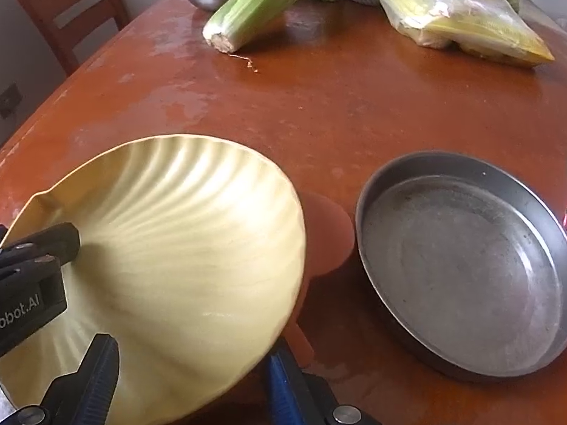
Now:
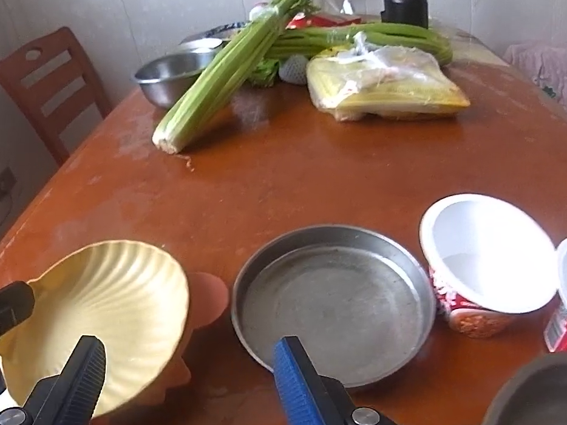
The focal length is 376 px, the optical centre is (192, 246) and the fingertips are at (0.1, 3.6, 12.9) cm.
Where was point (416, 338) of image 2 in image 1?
[557, 312]
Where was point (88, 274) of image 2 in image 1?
[129, 180]
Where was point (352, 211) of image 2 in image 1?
[462, 145]
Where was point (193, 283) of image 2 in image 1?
[303, 202]
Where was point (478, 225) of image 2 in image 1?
out of view
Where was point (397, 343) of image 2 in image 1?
[539, 317]
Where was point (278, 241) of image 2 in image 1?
[398, 163]
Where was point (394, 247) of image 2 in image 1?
[528, 193]
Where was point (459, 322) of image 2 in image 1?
out of view
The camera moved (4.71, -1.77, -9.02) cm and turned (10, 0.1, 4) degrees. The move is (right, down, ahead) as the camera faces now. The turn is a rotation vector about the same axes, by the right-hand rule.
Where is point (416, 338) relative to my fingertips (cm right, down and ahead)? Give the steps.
Match in image 1: (557, 312)
Lens distortion: too large to triangulate
Depth ≈ 20.6 cm
Right of the camera ≈ 14.4 cm
Down from the camera ≈ 5.9 cm
Offset = (right, down, depth) - fingertips = (14.4, 5.9, 20.6) - (0.1, 3.6, 12.9) = (14.3, 2.3, 7.7) cm
Would the fingertips close on that exact spot? no
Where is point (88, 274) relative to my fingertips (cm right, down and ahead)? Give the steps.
Match in image 1: (129, 180)
Lens distortion: small
Without the rotation = (129, 180) rotated by (-10, -0.1, -4) degrees = (127, 251)
Shift in x = 127 - 88 = 39 px
Pixels from centre = 127 - 192 = -65 px
Depth = (focal length × move right - pixels from centre × move ahead) / shift = (376 × 4.71 - (-65) × (-9.02)) / 39 = (1770.96 - 586.3) / 39 = 1184.66 / 39 = 30.4 cm
Right of the camera ≈ -8.6 cm
Down from the camera ≈ 2.3 cm
Offset = (right, down, depth) - fingertips = (-8.6, 2.3, 30.4) - (0.1, 3.6, 12.9) = (-8.7, -1.3, 17.5) cm
Would the fingertips close on that exact spot? no
